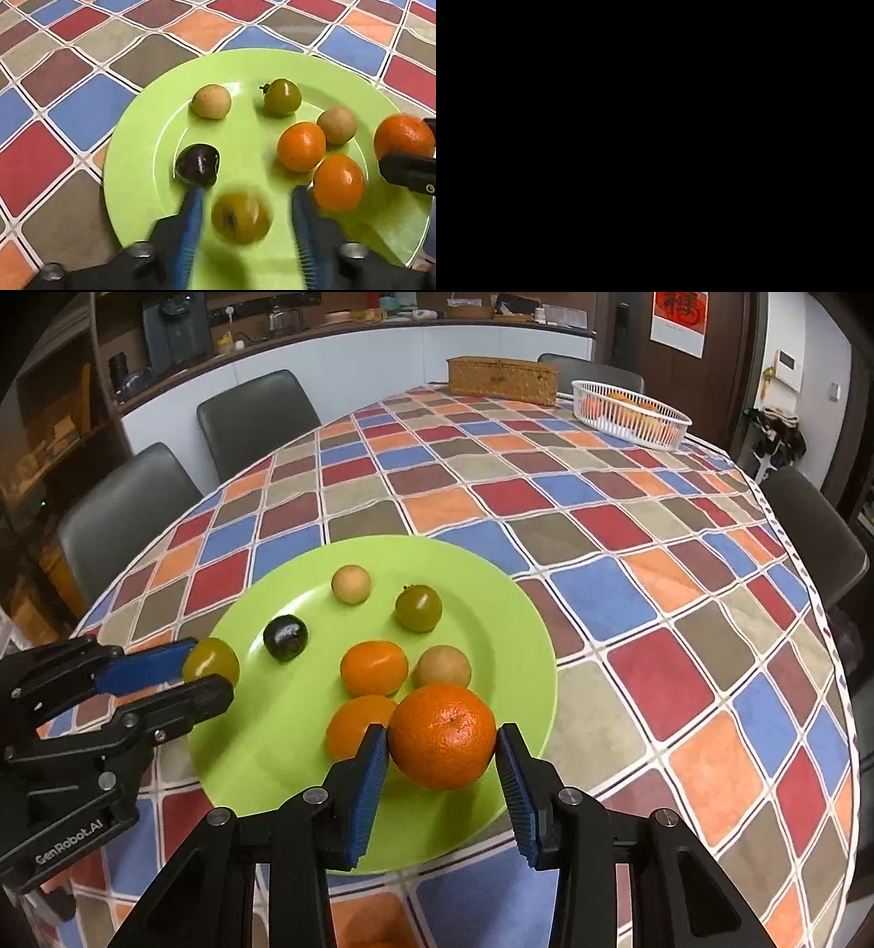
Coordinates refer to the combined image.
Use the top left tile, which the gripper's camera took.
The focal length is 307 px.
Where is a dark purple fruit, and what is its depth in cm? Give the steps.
Pixel: (198, 166)
Edges: (175, 161), (218, 168)
Size in the image = √((218 − 175)² + (168 − 161)²) = 44 px
True size ≈ 2.6 cm
Distance = focal length × true size / size in the image = 307 × 2.6 / 44 = 18.1 cm
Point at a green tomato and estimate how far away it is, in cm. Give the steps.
Pixel: (281, 96)
Edges: (279, 78), (283, 117)
Size in the image = √((283 − 279)² + (117 − 78)²) = 39 px
True size ≈ 2.9 cm
Distance = focal length × true size / size in the image = 307 × 2.9 / 39 = 22.8 cm
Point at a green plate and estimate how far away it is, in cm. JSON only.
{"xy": [146, 176], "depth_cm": 18.2}
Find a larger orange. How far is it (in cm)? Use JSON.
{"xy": [403, 136], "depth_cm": 16.2}
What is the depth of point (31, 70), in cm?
26.9
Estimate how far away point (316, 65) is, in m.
0.261
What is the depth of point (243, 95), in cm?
24.6
